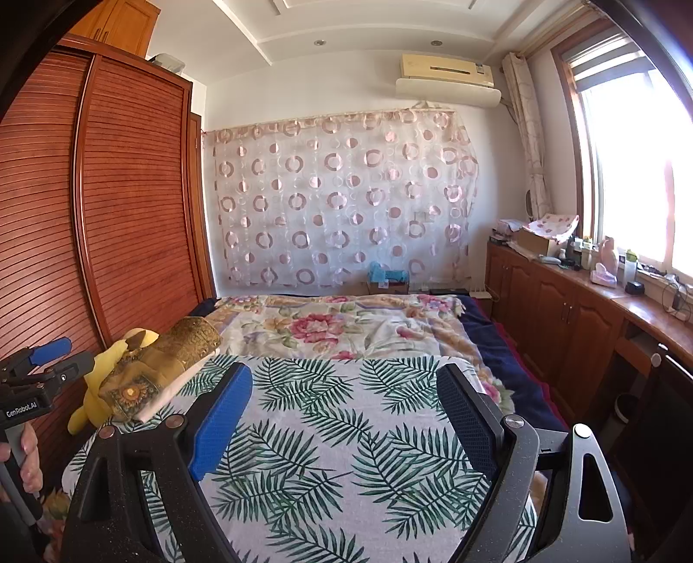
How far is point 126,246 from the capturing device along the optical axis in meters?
0.746

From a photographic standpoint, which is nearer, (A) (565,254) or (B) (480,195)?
(A) (565,254)

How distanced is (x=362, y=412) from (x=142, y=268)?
0.980 metres

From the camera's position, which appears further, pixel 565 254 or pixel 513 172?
pixel 513 172

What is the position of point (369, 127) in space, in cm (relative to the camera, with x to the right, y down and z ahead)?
(19.3, -128.2, 176.9)

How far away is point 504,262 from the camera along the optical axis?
1739 millimetres

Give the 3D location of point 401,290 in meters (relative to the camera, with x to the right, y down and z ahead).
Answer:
(0.423, -0.028, 1.960)

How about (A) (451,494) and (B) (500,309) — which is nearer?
(A) (451,494)

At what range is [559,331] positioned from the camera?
44.01 inches

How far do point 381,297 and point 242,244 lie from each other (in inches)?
51.92

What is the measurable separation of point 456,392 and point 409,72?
222.7 cm

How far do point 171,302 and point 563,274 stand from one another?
2007 millimetres

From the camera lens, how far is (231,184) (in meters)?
1.977

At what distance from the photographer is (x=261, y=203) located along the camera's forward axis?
2.021 m

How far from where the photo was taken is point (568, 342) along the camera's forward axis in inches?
40.78

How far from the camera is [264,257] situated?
217.3 cm

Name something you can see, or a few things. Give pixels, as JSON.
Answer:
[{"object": "cluttered wooden cabinet", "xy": [585, 312]}]

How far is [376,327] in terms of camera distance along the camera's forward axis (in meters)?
1.240
